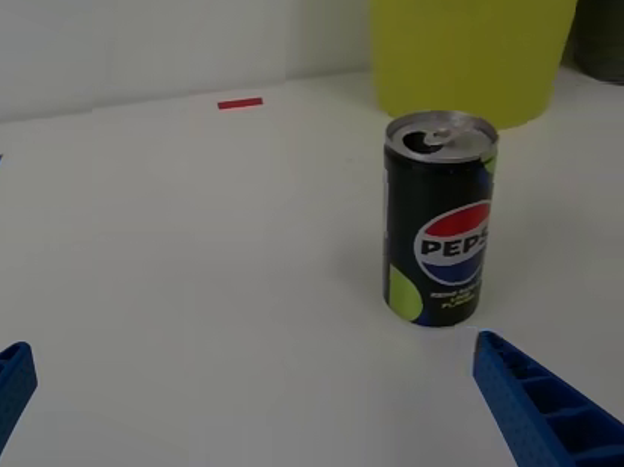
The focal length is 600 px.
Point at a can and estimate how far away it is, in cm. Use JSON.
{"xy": [438, 188], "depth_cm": 26.8}
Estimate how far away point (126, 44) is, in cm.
61.0
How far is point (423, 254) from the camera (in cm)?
29.0
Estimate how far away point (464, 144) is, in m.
0.273
